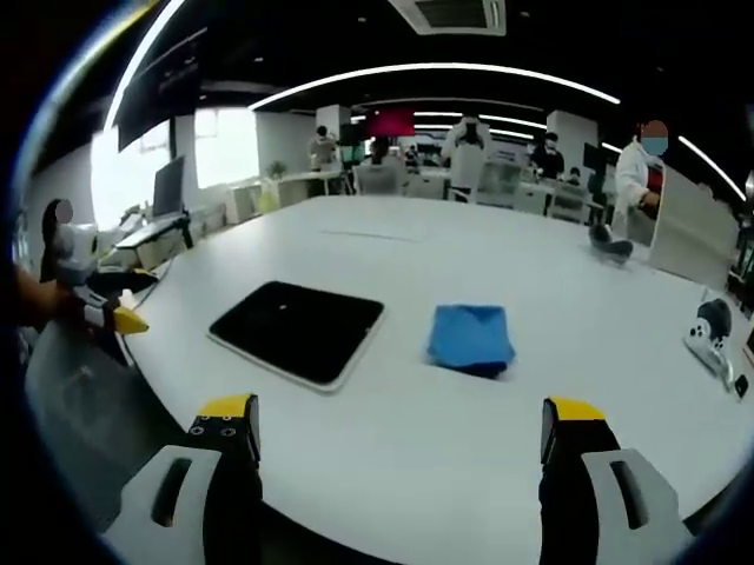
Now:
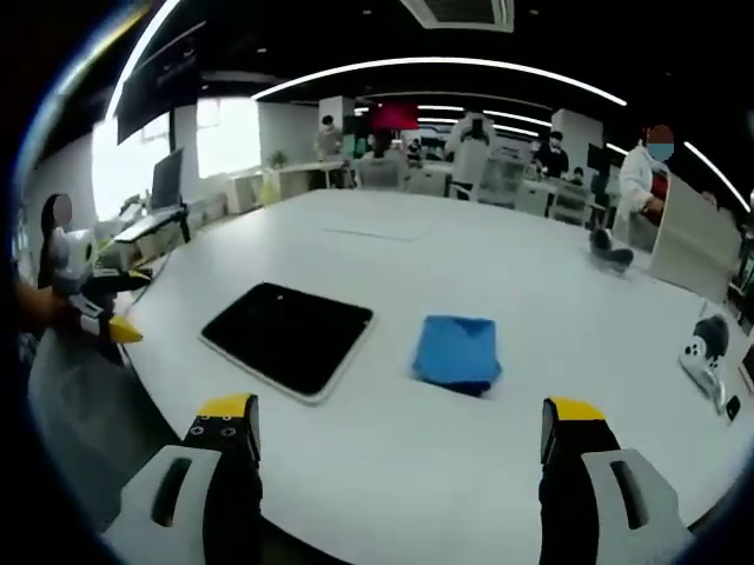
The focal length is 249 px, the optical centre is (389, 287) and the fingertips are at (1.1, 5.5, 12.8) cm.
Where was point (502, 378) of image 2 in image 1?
[516, 361]
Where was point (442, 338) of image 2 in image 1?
[454, 325]
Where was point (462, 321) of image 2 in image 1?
[473, 309]
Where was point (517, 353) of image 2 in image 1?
[527, 340]
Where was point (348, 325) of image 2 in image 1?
[359, 318]
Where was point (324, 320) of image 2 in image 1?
[335, 314]
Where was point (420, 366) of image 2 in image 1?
[434, 351]
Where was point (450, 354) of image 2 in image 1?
[463, 340]
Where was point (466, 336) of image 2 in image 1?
[477, 322]
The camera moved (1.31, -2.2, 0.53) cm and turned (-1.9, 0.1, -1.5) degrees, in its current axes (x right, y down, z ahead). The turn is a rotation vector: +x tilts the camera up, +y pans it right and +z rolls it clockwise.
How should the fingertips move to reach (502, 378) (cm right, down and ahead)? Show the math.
In image 1: (516, 361)
Lens distortion: large, but it mostly cancels out here
Without the rotation = (516, 361) rotated by (1.9, -0.1, 1.5) degrees = (512, 355)
Parallax in y = 355 - 378 = -23 px
Pixels from centre = 355 - 287 = 68 px
Depth = (focal length × move down - pixels from centre × move ahead) / parallax = (249 × (-2.2) - 68 × 0.53) / (-23) = (-547.8 - 36.04) / (-23) = -583.84 / (-23) = 25.4 cm
Right of the camera ≈ 13.2 cm
Down from the camera ≈ 10.5 cm
Offset = (right, down, depth) - fingertips = (13.2, 10.5, 25.4) - (1.1, 5.5, 12.8) = (12.1, 5.0, 12.6) cm
Would closing now pinch that exact spot? no
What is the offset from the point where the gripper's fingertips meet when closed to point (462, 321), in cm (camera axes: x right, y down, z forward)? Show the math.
In image 1: (473, 309)
Lens distortion: small
Without the rotation = (473, 309) rotated by (1.9, -0.1, 1.5) degrees = (472, 303)
Parallax in y = 303 - 321 = -18 px
Pixels from centre = 303 - 287 = 16 px
Depth = (focal length × move down - pixels from centre × move ahead) / parallax = (249 × (-2.2) - 16 × 0.53) / (-18) = (-547.8 - 8.48) / (-18) = -556.28 / (-18) = 30.9 cm
Right of the camera ≈ 9.5 cm
Down from the camera ≈ 4.4 cm
Offset = (right, down, depth) - fingertips = (9.5, 4.4, 30.9) - (1.1, 5.5, 12.8) = (8.4, -1.1, 18.1) cm
Would closing now pinch that exact spot? no
